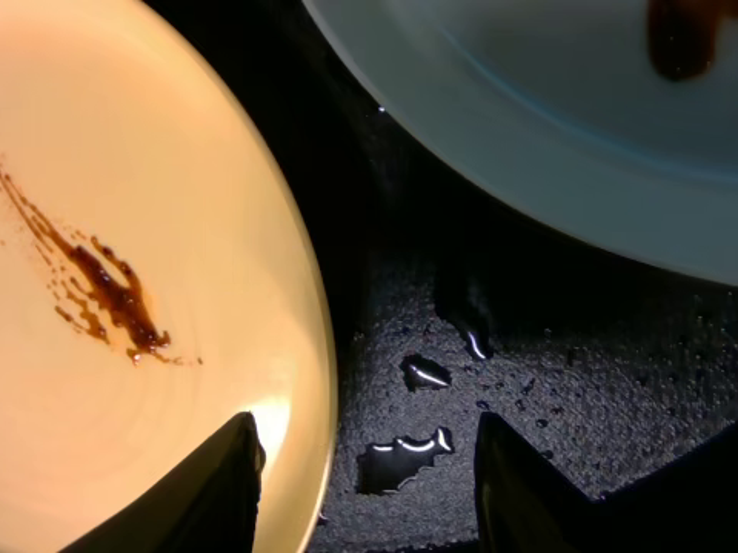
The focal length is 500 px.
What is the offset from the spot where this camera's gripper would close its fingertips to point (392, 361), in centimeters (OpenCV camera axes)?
(0.7, -1.4, 2.7)

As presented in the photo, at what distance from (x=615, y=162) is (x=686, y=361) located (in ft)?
0.151

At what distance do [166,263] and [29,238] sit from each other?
0.042 metres

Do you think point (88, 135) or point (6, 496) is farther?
point (6, 496)

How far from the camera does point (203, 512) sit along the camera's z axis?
0.066 meters

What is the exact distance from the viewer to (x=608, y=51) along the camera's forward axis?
3.45 inches

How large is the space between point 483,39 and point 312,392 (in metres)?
0.082

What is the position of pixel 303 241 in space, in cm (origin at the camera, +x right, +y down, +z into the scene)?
(-1.4, -0.7, 10.7)

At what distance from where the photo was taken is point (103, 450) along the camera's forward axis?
14.0 cm

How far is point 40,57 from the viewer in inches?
4.53

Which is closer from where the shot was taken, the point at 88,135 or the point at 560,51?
the point at 560,51

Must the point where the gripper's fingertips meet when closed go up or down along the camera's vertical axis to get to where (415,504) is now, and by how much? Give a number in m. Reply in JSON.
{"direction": "down", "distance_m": 0.026}

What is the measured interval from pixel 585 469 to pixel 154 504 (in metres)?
0.096

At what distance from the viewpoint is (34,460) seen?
0.149m

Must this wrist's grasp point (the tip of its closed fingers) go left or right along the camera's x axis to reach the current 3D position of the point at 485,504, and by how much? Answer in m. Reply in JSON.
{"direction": "right", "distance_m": 0.023}

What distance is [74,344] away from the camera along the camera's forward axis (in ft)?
0.439

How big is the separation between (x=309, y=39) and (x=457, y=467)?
107mm

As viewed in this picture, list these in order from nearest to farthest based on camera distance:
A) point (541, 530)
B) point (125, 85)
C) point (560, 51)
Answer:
point (541, 530) < point (560, 51) < point (125, 85)

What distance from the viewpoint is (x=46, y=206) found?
12.5cm

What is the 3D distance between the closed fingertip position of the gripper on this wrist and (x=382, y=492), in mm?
45

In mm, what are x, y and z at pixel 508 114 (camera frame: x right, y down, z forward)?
(26, -30, 92)

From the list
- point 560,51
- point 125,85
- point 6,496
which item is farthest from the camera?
point 6,496

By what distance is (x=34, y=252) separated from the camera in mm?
130

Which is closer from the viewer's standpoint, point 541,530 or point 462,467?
point 541,530

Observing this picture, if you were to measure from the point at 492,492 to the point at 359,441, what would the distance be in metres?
0.051

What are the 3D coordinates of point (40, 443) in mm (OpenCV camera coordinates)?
(-98, 50, 147)

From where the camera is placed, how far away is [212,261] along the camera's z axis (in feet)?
0.380
